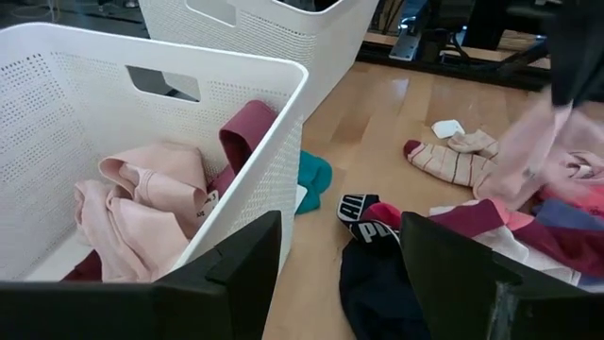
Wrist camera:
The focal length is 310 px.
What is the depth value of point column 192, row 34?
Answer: 422 mm
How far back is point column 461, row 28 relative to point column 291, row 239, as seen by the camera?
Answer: 269 mm
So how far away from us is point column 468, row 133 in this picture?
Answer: 517 mm
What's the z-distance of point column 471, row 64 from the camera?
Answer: 656 mm
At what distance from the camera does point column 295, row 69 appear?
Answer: 220 mm
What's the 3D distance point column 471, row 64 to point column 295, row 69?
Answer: 592 mm
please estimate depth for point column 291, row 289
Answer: 325 mm
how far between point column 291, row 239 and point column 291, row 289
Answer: 53 mm
